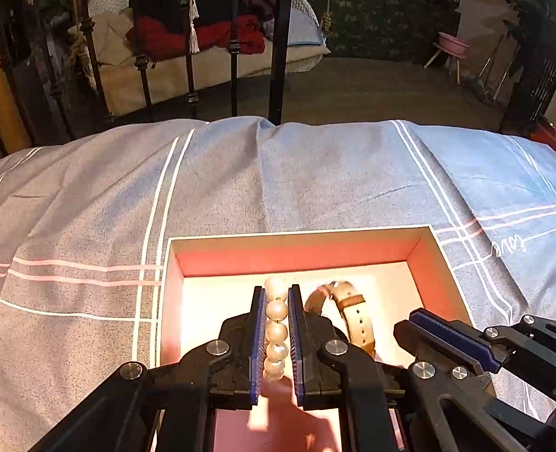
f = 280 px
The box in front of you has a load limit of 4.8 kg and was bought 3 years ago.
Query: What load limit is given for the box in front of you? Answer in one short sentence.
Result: The box's load limit is 4.8 kg.
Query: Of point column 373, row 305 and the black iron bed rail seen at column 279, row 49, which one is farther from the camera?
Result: black iron bed rail seen at column 279, row 49
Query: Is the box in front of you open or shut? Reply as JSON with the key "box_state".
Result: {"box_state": "open"}
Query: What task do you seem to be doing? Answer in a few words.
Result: Moving jewellery into or out of a box
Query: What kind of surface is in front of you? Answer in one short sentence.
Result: It is a bed covered with a blue-grey sheet with pale stripes.
